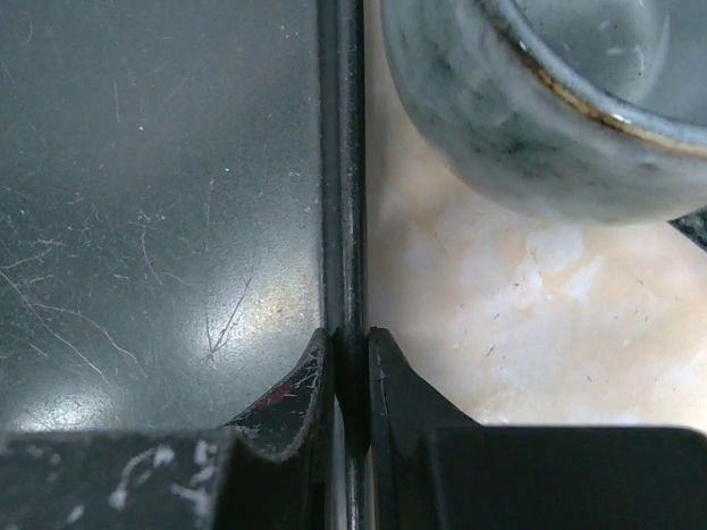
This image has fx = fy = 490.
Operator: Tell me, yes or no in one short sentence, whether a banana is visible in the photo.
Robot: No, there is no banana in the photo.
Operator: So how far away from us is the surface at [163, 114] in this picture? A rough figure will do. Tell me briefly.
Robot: About 15 centimeters.
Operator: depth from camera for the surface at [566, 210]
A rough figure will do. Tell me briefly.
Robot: It's roughly 9 centimeters from the lens.
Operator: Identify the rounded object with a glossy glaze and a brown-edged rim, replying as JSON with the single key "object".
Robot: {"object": "ceramic cup or bowl"}
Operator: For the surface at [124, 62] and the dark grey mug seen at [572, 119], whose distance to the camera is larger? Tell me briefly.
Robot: It would be the surface at [124, 62].
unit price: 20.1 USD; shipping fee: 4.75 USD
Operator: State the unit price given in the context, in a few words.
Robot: 20.1 USD
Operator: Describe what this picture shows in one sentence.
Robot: A close-up view shows black gripper jaws closed around the dark rim of a scratched, dark flat object, with a glazed ceramic vessel on a mottled beige surface to the right.
